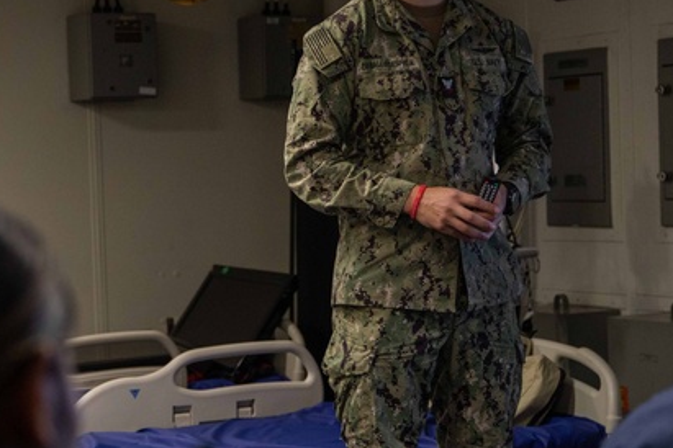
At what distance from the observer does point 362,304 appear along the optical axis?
3.67 m

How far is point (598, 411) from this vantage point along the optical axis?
5.17 metres

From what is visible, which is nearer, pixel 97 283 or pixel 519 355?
pixel 519 355

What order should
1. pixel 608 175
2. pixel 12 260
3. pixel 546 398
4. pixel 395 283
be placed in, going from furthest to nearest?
pixel 608 175, pixel 546 398, pixel 395 283, pixel 12 260

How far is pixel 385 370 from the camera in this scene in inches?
143

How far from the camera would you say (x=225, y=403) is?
5.50 metres

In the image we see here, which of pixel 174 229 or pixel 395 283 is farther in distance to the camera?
pixel 174 229

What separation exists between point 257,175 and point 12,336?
24.7 ft

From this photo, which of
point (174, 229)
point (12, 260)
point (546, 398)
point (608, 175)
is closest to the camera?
point (12, 260)

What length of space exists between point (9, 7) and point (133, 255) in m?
1.39

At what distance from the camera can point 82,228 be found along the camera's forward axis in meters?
7.89

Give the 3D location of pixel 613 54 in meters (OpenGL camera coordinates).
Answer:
(1.19, 0.73, -6.82)

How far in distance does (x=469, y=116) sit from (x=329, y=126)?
0.33m

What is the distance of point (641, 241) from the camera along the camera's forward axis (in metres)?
6.72

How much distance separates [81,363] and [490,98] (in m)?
4.03

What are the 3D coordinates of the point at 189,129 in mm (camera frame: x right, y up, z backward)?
(-768, 490, -8181)

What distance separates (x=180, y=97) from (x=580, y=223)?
2280mm

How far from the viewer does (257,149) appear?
8369 millimetres

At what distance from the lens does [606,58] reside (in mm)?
6854

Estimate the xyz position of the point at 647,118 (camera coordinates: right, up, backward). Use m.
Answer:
(1.31, 0.44, -6.65)

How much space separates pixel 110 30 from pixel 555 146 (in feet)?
7.42

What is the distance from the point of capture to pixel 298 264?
740cm
